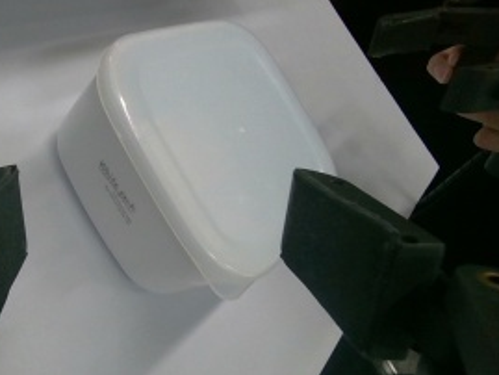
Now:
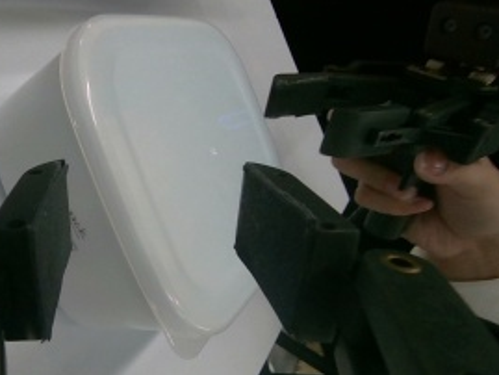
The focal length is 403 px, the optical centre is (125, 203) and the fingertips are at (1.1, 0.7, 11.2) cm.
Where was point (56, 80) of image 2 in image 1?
[96, 95]
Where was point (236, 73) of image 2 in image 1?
[263, 61]
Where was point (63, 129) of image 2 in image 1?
[109, 135]
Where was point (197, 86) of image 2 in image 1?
[222, 79]
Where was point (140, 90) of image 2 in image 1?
[165, 90]
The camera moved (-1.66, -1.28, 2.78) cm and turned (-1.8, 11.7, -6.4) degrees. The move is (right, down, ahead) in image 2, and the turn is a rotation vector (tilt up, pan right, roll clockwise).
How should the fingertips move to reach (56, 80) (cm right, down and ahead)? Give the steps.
Match in image 1: (96, 95)
Lens distortion: small
With the camera's turn undone = (96, 95) rotated by (1.8, -11.7, 6.4) degrees = (24, 70)
Shift in x = 24 − 56 = -32 px
Pixels from centre = 24 − 125 = -101 px
Depth = (focal length × move right − pixels from centre × move ahead) / shift = (403 × (-1.66) − (-101) × 2.78) / (-32) = (-668.98 − (-280.78)) / (-32) = -388.2 / (-32) = 12.1 cm
Right of the camera = (x − centre x) × depth / focal length = (56 − 125) × 12.1 / 403 = -2.1 cm
Down from the camera = (y − centre y) × depth / focal length = (80 − 203) × 12.1 / 403 = -3.7 cm
From the fingertips = (right, down, depth) − fingertips = (-2.1, -3.7, 12.1) − (1.1, 0.7, 11.2) = (-3.2, -4.4, 0.9) cm
Would closing now pinch that exact spot? no
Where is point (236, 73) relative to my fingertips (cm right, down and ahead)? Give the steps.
Match in image 1: (263, 61)
Lens distortion: small
With the camera's turn undone = (263, 61) rotated by (1.8, -11.7, 6.4) degrees = (192, 65)
Shift in x = 192 − 236 = -44 px
Pixels from centre = 192 − 125 = 67 px
Depth = (focal length × move right − pixels from centre × move ahead) / shift = (403 × (-1.66) − 67 × 2.78) / (-44) = (-668.98 − 186.26) / (-44) = -855.24 / (-44) = 19.4 cm
Right of the camera = (x − centre x) × depth / focal length = (236 − 125) × 19.4 / 403 = 5.3 cm
Down from the camera = (y − centre y) × depth / focal length = (73 − 203) × 19.4 / 403 = -6.3 cm
From the fingertips = (right, down, depth) − fingertips = (5.3, -6.3, 19.4) − (1.1, 0.7, 11.2) = (4.2, -7.0, 8.2) cm
Would closing now pinch that exact spot? no
